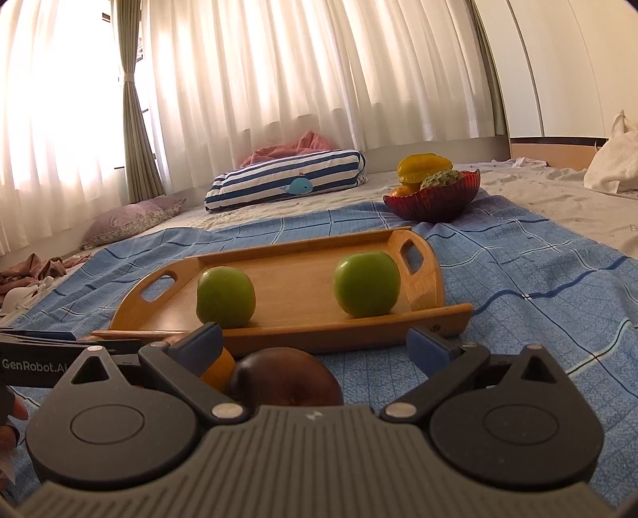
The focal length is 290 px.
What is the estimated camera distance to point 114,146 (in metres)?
1.485

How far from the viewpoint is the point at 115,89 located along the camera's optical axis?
1433mm

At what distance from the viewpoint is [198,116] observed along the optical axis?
5.414 feet

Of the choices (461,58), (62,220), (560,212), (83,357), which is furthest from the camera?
(461,58)

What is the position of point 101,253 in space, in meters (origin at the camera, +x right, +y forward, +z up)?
(-0.571, 0.647, 0.001)

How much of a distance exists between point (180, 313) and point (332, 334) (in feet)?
0.662

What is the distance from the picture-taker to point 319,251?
45.2 cm

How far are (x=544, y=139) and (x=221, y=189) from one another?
152.2cm

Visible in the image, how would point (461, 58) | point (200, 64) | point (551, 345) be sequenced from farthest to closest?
point (200, 64)
point (461, 58)
point (551, 345)

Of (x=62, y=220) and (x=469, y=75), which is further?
(x=469, y=75)

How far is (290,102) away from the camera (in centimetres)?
162.5

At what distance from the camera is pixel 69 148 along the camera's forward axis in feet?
3.662

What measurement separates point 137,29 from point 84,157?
107.6cm

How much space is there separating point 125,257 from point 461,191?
2.676 feet

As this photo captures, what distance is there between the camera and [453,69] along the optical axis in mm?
1396

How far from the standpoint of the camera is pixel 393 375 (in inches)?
7.30

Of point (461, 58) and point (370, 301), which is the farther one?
point (461, 58)

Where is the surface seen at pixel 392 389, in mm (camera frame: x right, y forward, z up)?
(50, 172, -87)

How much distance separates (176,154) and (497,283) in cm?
196.6

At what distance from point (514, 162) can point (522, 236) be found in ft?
3.640

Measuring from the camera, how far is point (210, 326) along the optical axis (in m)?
0.120

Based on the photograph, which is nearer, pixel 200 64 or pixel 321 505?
pixel 321 505

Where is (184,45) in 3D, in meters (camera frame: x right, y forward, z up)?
(-0.866, 1.477, 1.386)
